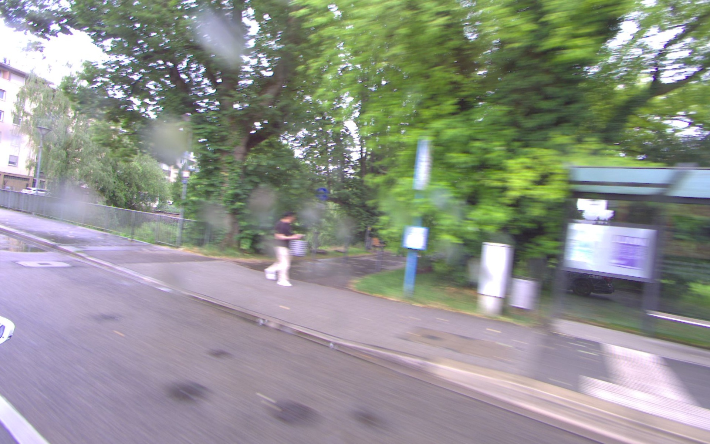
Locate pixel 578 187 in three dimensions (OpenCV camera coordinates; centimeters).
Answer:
(414, -80, 681)

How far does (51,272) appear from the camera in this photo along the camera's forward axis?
6.90m

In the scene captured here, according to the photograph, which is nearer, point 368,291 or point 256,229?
point 368,291

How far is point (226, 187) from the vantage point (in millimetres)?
12530

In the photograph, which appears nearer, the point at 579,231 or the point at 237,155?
the point at 579,231

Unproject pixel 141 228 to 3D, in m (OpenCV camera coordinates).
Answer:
(-7.78, -0.11, 13.20)

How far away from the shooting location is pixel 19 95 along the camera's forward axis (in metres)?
47.1

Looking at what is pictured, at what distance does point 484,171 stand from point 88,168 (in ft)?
175

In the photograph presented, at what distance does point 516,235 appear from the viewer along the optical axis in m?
8.47

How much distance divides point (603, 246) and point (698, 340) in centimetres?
227

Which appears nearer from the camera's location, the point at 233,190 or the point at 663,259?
the point at 663,259

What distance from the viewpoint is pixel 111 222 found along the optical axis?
14249mm

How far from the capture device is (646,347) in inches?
232

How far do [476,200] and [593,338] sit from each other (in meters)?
3.68

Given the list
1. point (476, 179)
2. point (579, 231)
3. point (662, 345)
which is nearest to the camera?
point (662, 345)

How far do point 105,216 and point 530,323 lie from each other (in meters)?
15.5

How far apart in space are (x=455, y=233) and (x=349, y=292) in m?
3.00

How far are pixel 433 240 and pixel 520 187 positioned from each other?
127 inches

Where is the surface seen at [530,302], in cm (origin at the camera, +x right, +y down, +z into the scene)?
(308, 121, 647)

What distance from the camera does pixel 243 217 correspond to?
12492 millimetres

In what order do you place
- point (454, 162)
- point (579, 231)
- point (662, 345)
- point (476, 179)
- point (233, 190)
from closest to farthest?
point (662, 345) → point (579, 231) → point (476, 179) → point (454, 162) → point (233, 190)

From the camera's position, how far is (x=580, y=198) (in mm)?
7481

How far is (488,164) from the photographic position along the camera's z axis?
8979 mm
